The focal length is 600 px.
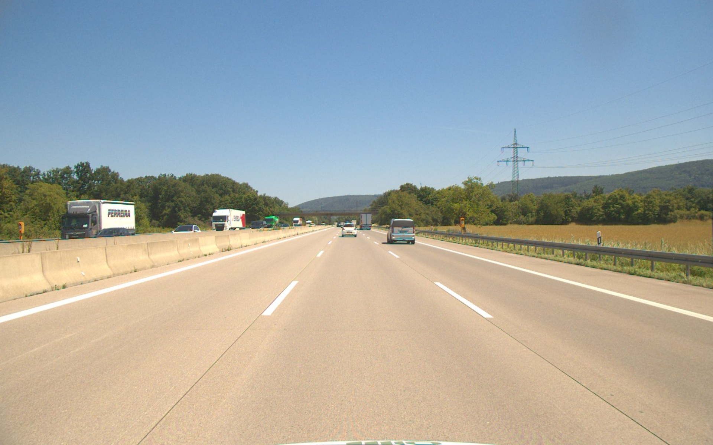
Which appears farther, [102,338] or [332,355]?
[102,338]

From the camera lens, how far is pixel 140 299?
465 inches

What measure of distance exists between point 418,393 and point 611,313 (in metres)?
6.27

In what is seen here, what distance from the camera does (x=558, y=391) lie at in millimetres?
5442

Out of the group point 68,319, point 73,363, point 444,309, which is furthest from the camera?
point 444,309

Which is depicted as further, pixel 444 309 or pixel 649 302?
pixel 649 302

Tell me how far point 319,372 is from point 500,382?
1.78 metres

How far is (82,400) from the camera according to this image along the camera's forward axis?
16.9 feet

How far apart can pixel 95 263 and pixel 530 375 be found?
1316 centimetres

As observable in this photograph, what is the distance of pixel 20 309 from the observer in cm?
1044

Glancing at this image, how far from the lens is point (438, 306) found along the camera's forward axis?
11049mm

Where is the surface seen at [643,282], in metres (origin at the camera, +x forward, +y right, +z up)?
(16.16, 7.59, -1.64)

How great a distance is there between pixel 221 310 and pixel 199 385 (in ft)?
15.6

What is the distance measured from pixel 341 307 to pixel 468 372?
4895mm

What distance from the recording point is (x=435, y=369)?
247 inches

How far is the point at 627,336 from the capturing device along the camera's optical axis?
8.29m

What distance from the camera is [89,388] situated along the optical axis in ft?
18.0

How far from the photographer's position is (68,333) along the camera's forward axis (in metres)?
8.22

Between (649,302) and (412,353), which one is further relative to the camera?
(649,302)

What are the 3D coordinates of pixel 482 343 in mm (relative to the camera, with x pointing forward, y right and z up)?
(7640, 1536, -1523)

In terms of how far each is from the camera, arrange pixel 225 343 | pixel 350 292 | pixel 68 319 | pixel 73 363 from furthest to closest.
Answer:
1. pixel 350 292
2. pixel 68 319
3. pixel 225 343
4. pixel 73 363

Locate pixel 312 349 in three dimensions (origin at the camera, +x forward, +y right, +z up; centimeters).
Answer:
(725, -60, -150)

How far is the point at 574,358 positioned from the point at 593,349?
616mm
